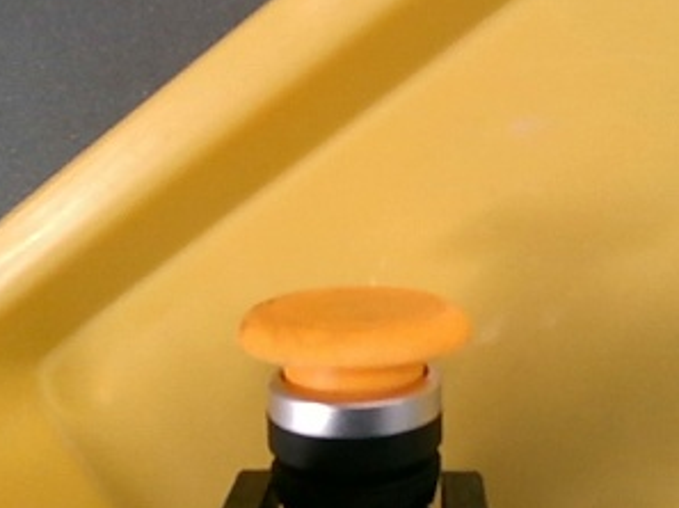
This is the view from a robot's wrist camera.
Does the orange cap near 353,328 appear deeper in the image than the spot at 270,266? nope
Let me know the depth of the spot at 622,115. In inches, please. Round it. 7 in or so.
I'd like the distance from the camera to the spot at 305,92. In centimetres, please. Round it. 17 cm.
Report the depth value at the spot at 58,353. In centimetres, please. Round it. Roughly 21 cm from the viewpoint.
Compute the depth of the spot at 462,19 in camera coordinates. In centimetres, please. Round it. Roughly 17 cm.
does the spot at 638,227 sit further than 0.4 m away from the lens nope
